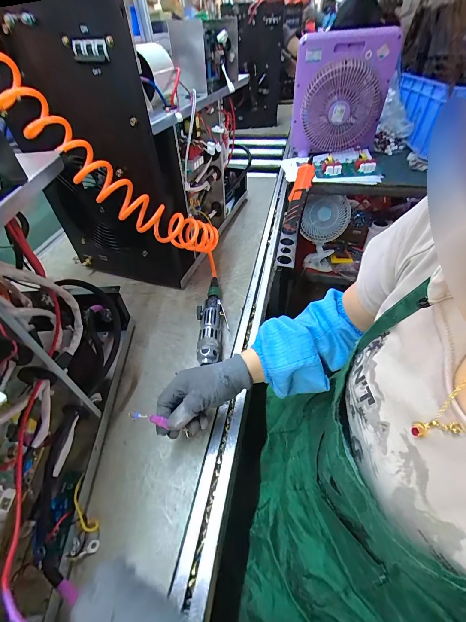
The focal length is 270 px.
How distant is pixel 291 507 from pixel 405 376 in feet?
0.978

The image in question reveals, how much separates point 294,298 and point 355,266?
1.075ft

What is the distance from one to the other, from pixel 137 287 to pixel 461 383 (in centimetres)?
61.6

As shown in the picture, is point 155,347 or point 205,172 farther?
point 205,172

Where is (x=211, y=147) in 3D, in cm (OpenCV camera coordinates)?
(-4.4, -32.9, 54.7)

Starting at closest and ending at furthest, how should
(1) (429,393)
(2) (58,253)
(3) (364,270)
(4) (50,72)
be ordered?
(1) (429,393) < (3) (364,270) < (4) (50,72) < (2) (58,253)

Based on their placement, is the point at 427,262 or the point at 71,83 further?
the point at 71,83

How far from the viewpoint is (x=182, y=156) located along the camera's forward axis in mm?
591

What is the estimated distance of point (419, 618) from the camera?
0.909ft

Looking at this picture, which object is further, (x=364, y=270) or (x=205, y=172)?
(x=205, y=172)

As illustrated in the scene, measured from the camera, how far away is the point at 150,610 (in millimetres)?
223

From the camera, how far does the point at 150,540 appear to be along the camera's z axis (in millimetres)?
341

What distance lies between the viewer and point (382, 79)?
0.925 m

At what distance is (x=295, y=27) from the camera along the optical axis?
66.88 inches

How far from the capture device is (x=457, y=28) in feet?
3.403

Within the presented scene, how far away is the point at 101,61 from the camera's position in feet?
1.180

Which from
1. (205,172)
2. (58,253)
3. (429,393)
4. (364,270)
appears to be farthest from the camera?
(58,253)

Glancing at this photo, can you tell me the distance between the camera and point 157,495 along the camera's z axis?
374 millimetres

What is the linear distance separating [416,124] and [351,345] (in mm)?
1104

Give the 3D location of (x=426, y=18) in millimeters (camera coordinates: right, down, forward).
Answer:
(745, -1125, 1049)

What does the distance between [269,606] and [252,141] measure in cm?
159.3

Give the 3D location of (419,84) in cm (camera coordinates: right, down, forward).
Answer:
(72.8, -88.2, 106.5)

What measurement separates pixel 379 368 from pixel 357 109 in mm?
1099
